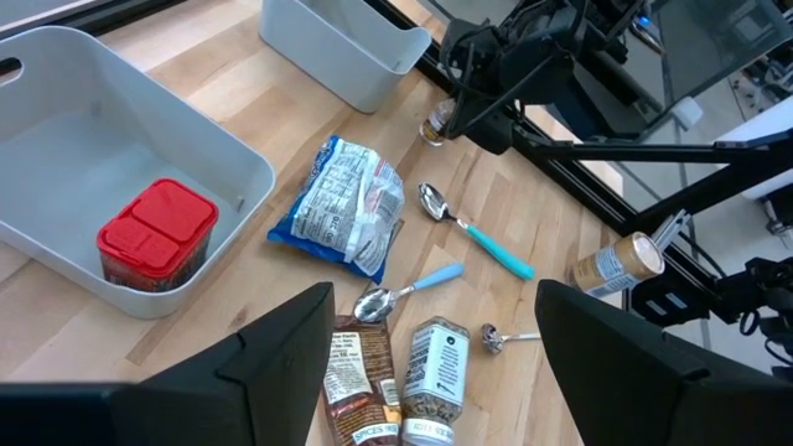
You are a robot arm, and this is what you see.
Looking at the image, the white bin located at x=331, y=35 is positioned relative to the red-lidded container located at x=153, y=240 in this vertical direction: up.
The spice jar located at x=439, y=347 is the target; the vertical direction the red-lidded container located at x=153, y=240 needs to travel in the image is down.
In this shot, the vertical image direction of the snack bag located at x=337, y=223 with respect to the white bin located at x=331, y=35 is down.
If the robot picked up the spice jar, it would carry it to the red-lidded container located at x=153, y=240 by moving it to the left in the frame.
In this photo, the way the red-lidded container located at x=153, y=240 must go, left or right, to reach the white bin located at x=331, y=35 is right.
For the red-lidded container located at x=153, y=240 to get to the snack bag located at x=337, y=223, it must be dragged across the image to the right.
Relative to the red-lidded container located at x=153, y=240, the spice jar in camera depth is farther.
